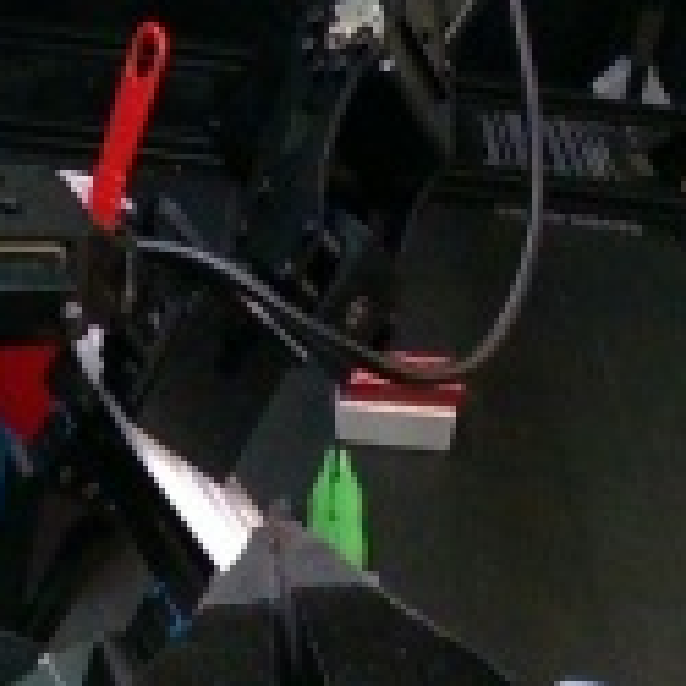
The camera sees the point at (513, 414) at a depth of 59.6 cm.
The point at (447, 277) lies at roughly 71.6 cm from the camera.
The direct distance between the point at (535, 480) and the point at (524, 551) works out to 5.0 cm.
The point at (167, 392) and the point at (156, 364) sit about 0.9 cm from each other.
